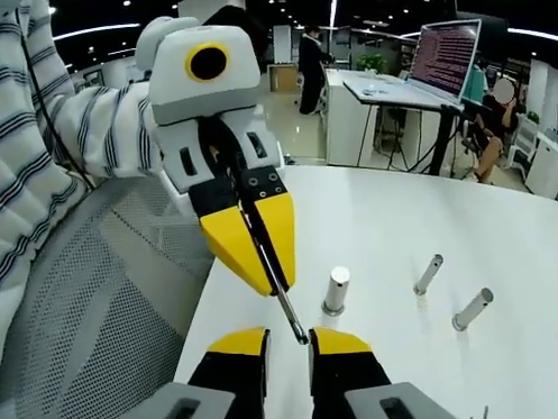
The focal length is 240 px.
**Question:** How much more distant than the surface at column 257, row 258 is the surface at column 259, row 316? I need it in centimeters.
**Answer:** around 14.2cm

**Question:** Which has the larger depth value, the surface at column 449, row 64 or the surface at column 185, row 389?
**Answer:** the surface at column 449, row 64

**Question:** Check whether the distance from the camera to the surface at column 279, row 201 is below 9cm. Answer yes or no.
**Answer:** no

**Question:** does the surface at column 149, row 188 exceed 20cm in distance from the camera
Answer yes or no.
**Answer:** yes

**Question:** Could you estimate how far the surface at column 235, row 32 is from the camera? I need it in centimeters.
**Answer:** around 11.6cm

